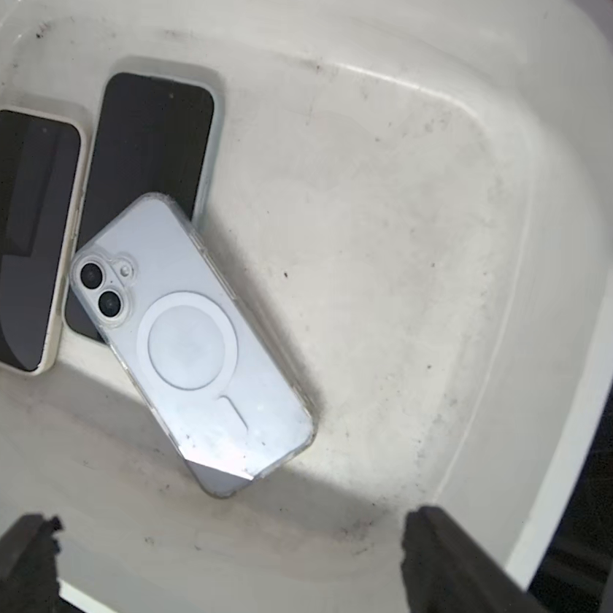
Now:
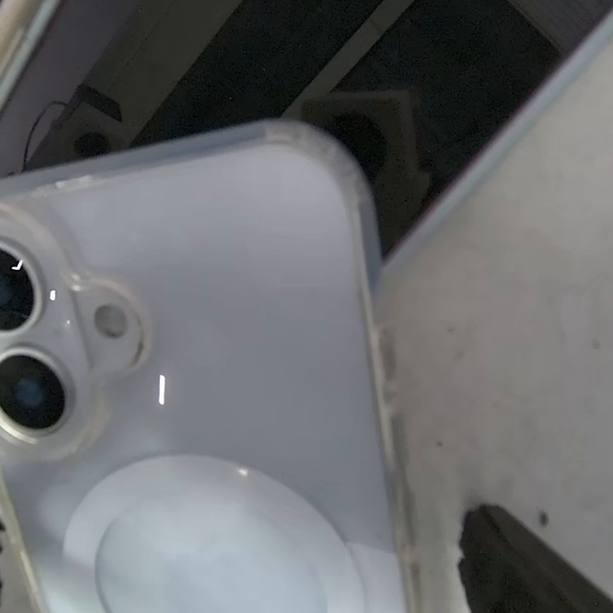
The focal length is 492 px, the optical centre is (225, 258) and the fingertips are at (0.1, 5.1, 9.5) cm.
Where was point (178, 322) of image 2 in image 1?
[145, 261]
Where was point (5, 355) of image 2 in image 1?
[100, 293]
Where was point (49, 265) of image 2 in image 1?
[103, 262]
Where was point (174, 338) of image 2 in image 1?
[145, 266]
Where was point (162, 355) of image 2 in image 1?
[143, 273]
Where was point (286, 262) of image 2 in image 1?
[170, 236]
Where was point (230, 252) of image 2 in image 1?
[156, 240]
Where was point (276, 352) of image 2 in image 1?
[179, 262]
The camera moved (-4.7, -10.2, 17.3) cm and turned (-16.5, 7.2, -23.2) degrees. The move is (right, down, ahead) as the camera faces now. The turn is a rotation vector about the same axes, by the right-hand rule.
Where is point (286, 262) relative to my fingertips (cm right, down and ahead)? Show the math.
Match in image 1: (170, 236)
Lens distortion: small
Without the rotation = (170, 236) rotated by (16.5, -7.2, 23.2) degrees = (146, 54)
Shift in y = 54 − 262 = -208 px
Pixels from centre = 54 − 258 = -204 px
Depth = (focal length × move down − pixels from centre × move ahead) ÷ shift = (492 × (-10.2) − (-204) × 17.3) ÷ (-208) = (-5018.4 − (-3529.2)) ÷ (-208) = -1489.2 ÷ (-208) = 7.2 cm
Right of the camera = (x − centre x) × depth ÷ focal length = (286 − 225) × 7.2 ÷ 492 = 0.9 cm
Down from the camera = (y − centre y) × depth ÷ focal length = (262 − 258) × 7.2 ÷ 492 = 0.1 cm
From the fingertips = (right, down, depth) − fingertips = (0.9, 0.1, 7.2) − (0.1, 5.1, 9.5) = (0.8, -5.0, -2.3) cm
Would closing now pinch that exact spot? no
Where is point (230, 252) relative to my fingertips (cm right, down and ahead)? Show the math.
Match in image 1: (156, 240)
Lens distortion: small
Without the rotation = (156, 240) rotated by (16.5, -7.2, 23.2) degrees = (130, 52)
Shift in y = 52 − 252 = -200 px
Pixels from centre = 52 − 258 = -206 px
Depth = (focal length × move down − pixels from centre × move ahead) ÷ shift = (492 × (-10.2) − (-206) × 17.3) ÷ (-200) = (-5018.4 − (-3563.8)) ÷ (-200) = -1454.6 ÷ (-200) = 7.3 cm
Right of the camera = (x − centre x) × depth ÷ focal length = (230 − 225) × 7.3 ÷ 492 = 0.1 cm
Down from the camera = (y − centre y) × depth ÷ focal length = (252 − 258) × 7.3 ÷ 492 = -0.1 cm
From the fingertips = (right, down, depth) − fingertips = (0.1, -0.1, 7.3) − (0.1, 5.1, 9.5) = (0.0, -5.2, -2.2) cm
Would closing now pinch that exact spot? no
